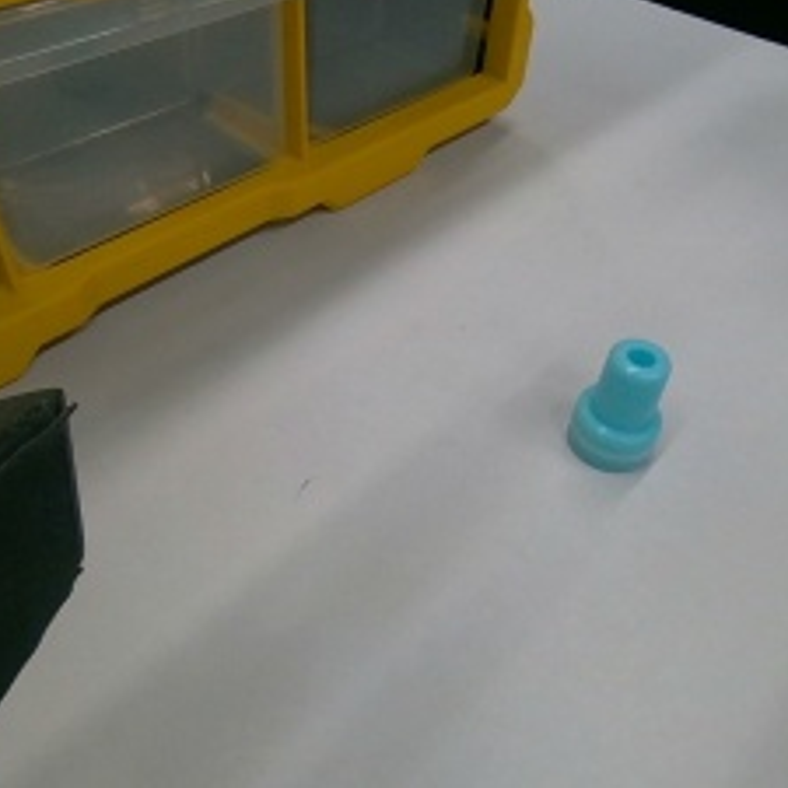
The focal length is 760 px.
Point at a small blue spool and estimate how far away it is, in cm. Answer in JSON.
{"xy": [618, 411], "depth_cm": 21.9}
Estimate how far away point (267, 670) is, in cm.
18.4
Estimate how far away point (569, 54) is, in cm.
44.5
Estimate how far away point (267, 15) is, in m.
0.259
